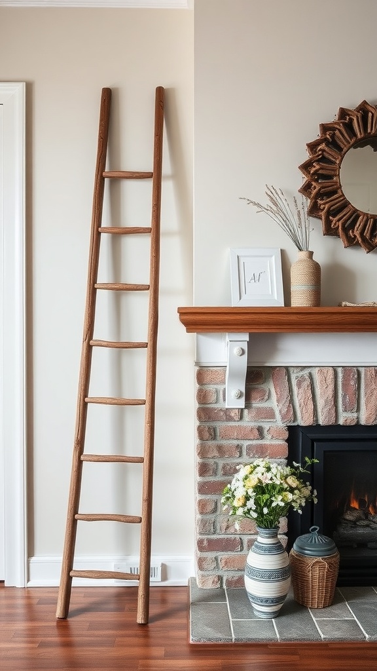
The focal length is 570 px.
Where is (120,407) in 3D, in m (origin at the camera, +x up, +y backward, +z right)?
(-0.33, -2.67, -0.32)

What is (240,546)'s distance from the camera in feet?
7.88

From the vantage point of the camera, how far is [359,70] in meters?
2.42

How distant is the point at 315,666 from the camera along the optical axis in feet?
6.42

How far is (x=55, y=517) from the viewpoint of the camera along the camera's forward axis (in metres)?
2.67

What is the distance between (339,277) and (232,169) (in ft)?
2.11

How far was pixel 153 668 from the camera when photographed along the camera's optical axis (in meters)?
1.96

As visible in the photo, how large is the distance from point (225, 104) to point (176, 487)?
1.71 meters

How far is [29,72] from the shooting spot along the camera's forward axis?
261cm

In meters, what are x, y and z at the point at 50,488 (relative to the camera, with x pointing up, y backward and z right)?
(-0.71, -2.66, -0.64)

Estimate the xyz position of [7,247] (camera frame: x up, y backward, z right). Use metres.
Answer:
(0.40, -2.62, -0.83)

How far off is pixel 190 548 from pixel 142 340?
993mm

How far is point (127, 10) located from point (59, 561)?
2.54 metres

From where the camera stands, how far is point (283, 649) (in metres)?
2.06

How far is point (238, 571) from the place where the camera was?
2.42m

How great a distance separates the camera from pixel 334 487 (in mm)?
2551

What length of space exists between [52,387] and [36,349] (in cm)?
19

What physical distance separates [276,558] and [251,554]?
0.33 feet

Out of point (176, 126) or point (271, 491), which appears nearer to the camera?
point (271, 491)
